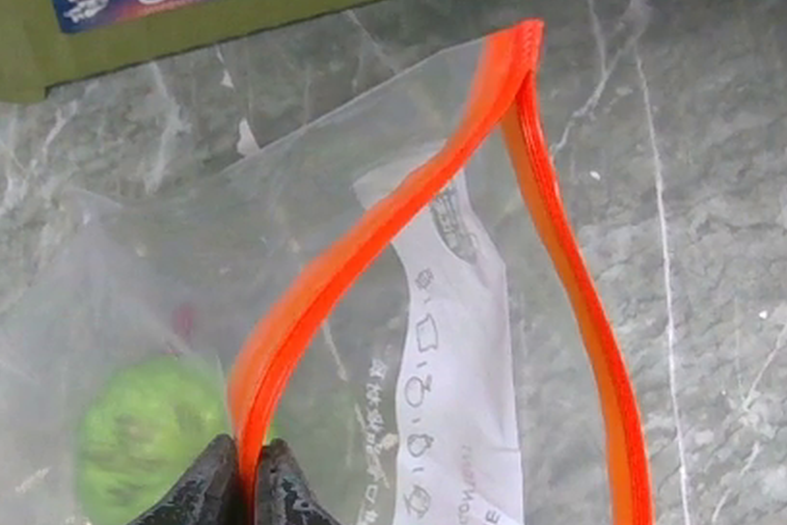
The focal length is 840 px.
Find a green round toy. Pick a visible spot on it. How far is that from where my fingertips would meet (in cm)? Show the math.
Where the fingertips would meet: pixel (249, 452), depth ≈ 14.9 cm
Green round toy: pixel (157, 415), depth ≈ 38.1 cm
Ahead = object depth - fingertip depth = 38.1 - 14.9 = 23.2 cm
Right of the fingertips ≈ -5.1 cm
Down from the fingertips ≈ 1.0 cm
Total distance = sqrt(ahead^2 + right^2 + down^2) = sqrt(23.2^2 + (-5.1)^2 + 1.0^2) = 23.8 cm
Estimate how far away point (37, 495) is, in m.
0.367
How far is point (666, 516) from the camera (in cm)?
38.4
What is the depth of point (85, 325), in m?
0.389
